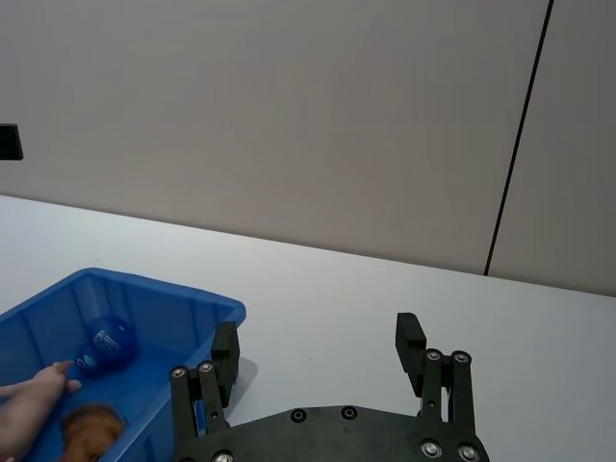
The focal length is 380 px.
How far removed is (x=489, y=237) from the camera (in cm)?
48.8

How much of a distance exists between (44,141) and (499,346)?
2.444 feet

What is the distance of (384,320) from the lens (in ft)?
1.37

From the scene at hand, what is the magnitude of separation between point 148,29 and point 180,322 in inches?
15.94

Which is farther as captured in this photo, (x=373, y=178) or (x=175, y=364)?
(x=373, y=178)

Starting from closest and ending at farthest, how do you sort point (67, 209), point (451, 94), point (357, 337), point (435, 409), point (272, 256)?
point (435, 409), point (357, 337), point (451, 94), point (272, 256), point (67, 209)

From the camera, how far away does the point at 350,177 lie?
1.671 feet

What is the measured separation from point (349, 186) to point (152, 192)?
0.33 meters

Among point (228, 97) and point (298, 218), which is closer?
point (228, 97)

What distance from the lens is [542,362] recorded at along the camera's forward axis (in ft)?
1.19

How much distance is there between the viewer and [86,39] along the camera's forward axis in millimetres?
540

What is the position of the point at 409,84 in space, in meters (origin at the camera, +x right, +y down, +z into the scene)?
(0.121, -0.172, 0.442)

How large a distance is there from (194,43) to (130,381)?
0.41 metres

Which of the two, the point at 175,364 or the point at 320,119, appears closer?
the point at 175,364

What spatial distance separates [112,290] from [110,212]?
1.179ft

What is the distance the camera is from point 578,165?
0.42 meters

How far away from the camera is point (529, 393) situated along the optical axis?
32.8cm

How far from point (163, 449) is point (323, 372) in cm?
15.2

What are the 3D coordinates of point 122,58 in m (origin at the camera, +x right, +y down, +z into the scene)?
(-0.261, -0.247, 0.536)

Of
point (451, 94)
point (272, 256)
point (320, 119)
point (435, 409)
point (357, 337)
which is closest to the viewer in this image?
point (435, 409)

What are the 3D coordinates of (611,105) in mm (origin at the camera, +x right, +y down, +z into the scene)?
(318, -131, 391)

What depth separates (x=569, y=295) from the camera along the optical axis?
46.2 cm

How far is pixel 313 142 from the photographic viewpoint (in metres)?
0.51
